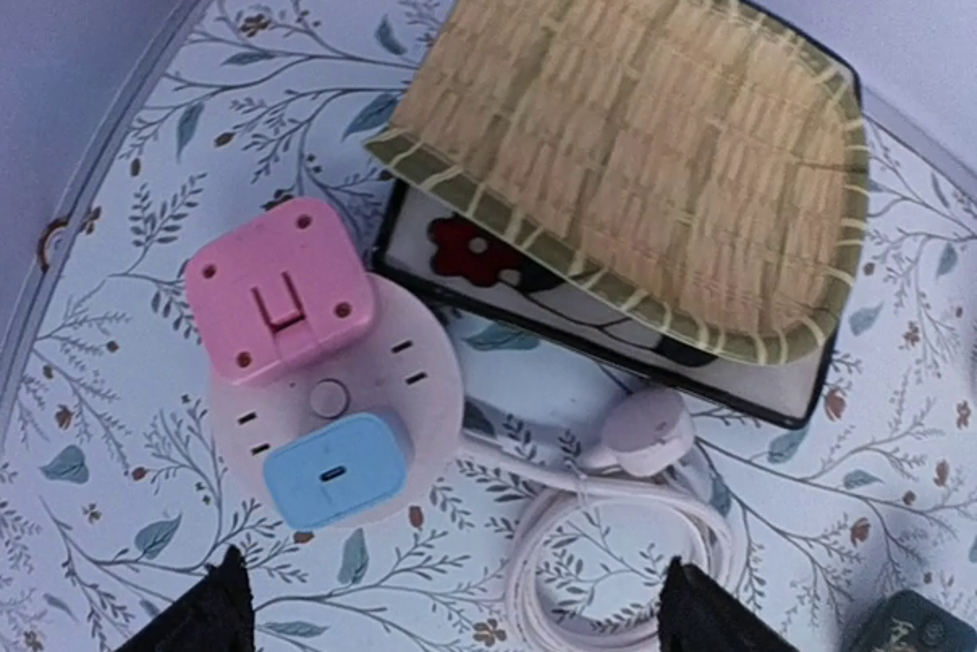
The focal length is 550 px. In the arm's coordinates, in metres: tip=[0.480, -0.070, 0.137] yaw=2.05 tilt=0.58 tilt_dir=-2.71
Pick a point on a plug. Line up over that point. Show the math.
Plug: at (647, 432)
Where the gripper would land: (448, 486)
Gap right in the image ≈ 0.075 m
Gap up in the image ≈ 0.023 m
Image right, in the arm's axes = (cos(yaw), sin(yaw)) = (cos(2.05), sin(2.05)) = (-0.461, 0.887)
Image up, in the arm's axes = (-sin(yaw), cos(yaw)) = (-0.887, -0.461)
Move = gap right × image right + gap up × image up = 0.075 × (-0.461, 0.887) + 0.023 × (-0.887, -0.461) = (-0.055, 0.056) m
Goal = tip + move = (0.480, -0.070) + (-0.055, 0.056) = (0.425, -0.014) m
Length of the move = √((-0.055)² + 0.056²) = 0.078 m
Already lined up (within 0.02 m)? 0.078 ≥ 0.02, so no
